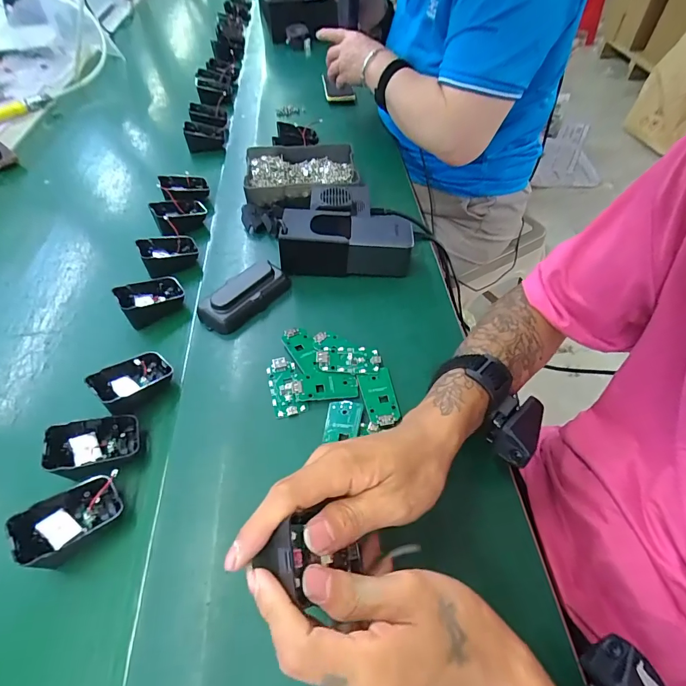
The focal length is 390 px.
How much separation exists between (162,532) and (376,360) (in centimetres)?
23.9

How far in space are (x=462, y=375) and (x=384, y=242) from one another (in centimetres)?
19.9

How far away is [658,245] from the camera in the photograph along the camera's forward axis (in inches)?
10.93

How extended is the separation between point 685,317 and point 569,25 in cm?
48.6

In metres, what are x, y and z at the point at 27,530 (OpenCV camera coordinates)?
(-0.232, 0.138, 0.288)

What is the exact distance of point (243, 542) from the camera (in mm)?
202

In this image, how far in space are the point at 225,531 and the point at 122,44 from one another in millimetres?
1721

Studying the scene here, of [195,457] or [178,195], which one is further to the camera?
[178,195]

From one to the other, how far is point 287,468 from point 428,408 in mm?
132

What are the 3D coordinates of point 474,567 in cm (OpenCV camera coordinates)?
(10.3, 17.7, 30.8)

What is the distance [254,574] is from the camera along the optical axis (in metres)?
0.198

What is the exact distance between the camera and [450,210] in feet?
2.392

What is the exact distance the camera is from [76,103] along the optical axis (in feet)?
2.893

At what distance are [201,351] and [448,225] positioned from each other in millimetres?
522

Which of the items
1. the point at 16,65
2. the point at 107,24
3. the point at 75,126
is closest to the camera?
the point at 75,126

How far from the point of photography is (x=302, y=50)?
3.381 ft

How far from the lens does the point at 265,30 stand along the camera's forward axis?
1.023 meters

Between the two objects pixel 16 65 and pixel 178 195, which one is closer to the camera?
pixel 178 195

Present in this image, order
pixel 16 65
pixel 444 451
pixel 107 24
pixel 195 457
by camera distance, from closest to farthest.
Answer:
pixel 444 451
pixel 195 457
pixel 16 65
pixel 107 24

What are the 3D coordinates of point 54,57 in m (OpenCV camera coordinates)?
(-0.746, -0.738, 1.016)

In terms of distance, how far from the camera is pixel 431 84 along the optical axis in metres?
0.560

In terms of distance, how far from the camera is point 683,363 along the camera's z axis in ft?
0.953

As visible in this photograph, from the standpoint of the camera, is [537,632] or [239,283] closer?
[537,632]
